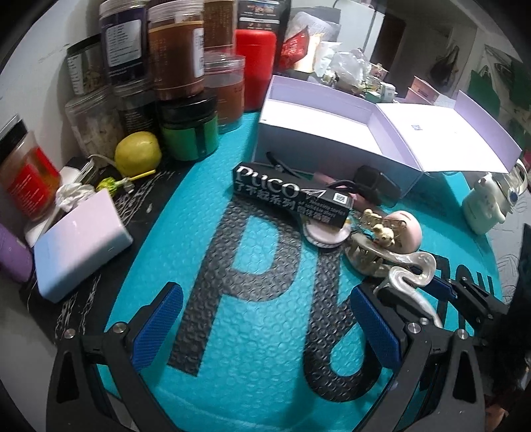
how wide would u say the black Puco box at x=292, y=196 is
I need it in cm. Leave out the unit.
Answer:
3.1
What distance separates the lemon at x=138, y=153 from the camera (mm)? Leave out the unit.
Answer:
179
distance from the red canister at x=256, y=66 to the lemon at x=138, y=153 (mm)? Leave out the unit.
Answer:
225
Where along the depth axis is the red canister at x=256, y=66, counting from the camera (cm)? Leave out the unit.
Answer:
25.3
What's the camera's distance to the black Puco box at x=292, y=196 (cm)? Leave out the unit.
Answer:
18.1
